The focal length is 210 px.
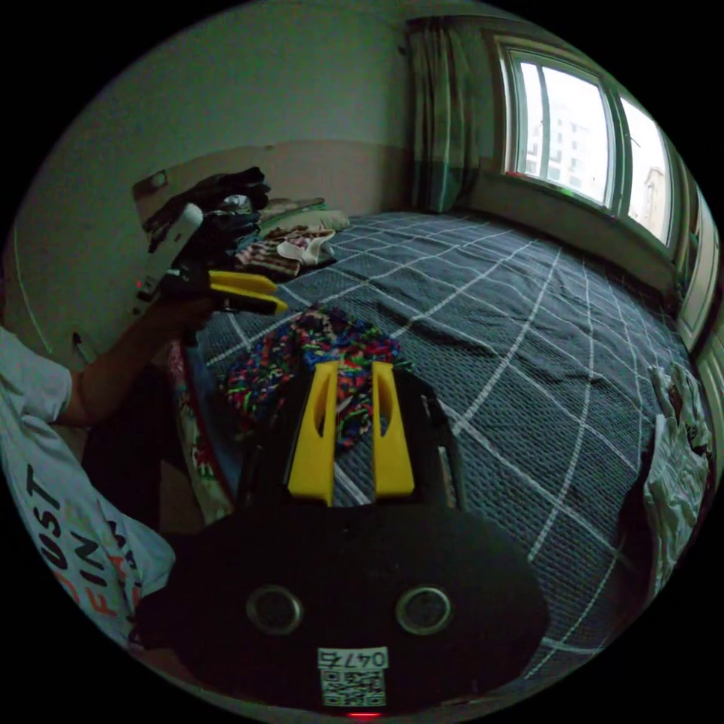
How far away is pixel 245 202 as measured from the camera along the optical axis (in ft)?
2.080

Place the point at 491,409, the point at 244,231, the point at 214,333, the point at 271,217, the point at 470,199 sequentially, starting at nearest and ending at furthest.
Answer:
the point at 491,409
the point at 214,333
the point at 244,231
the point at 271,217
the point at 470,199

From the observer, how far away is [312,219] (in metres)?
1.003

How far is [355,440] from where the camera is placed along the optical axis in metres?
0.324

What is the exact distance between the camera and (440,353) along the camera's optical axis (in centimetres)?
43.9

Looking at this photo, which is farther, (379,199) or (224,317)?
(379,199)

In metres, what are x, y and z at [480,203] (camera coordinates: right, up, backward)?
(1.224, 1.680, -1.609)

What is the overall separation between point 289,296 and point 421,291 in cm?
41.6

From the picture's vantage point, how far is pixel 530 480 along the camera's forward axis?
0.252 metres

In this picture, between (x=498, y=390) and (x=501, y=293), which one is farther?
(x=501, y=293)

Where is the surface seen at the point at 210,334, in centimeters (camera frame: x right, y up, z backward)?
(-43.4, 9.1, -51.8)

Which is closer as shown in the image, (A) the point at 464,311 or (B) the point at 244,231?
(A) the point at 464,311

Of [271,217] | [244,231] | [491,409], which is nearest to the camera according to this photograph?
[491,409]

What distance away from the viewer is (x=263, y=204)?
76.1cm

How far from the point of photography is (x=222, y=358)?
45.0 centimetres

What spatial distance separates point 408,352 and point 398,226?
1224 mm

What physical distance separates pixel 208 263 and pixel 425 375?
86.9cm

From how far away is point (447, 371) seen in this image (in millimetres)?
404

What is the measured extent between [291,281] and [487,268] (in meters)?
0.796

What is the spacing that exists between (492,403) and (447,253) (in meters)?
0.799

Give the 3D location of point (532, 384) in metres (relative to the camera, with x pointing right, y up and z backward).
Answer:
(0.369, -0.039, -0.370)

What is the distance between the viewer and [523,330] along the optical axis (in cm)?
49.1

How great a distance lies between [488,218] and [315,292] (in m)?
2.168
